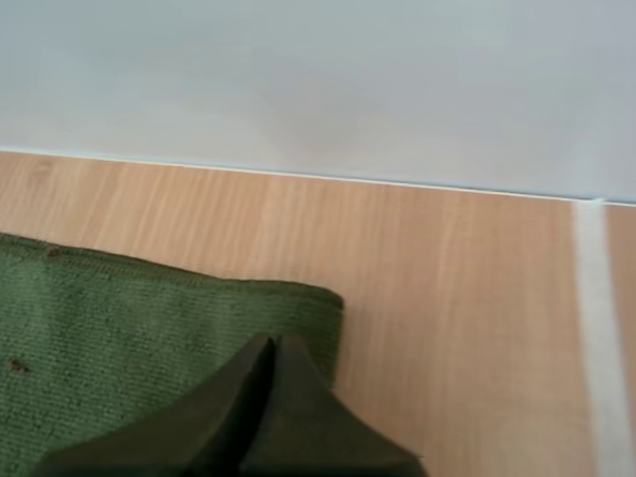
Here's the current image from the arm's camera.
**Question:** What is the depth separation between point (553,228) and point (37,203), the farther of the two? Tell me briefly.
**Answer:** Roughly 4.5 centimetres.

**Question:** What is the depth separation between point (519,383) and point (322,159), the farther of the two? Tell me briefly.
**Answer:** Roughly 3.9 centimetres.

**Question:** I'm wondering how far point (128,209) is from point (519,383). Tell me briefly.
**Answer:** About 18.8 centimetres apart.

